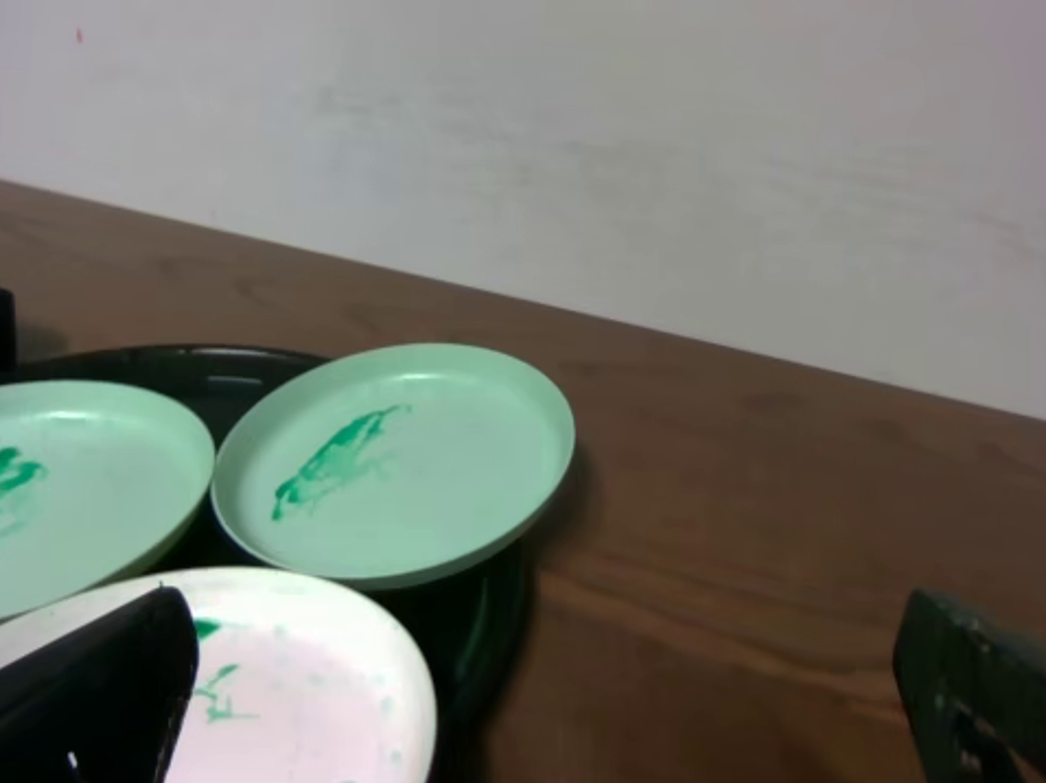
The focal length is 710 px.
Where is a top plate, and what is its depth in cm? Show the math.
Location: (392, 466)
Edge pixels: (216, 511), (571, 423)
Apparent size = √((571 − 216)² + (511 − 423)²) = 366 px
Actual size ≈ 17.9 cm
Depth = focal length × actual size ÷ apparent size = 710 × 17.9 ÷ 366 = 34.7 cm
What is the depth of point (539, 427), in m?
0.39
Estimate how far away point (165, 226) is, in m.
0.72
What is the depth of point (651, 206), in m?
0.58
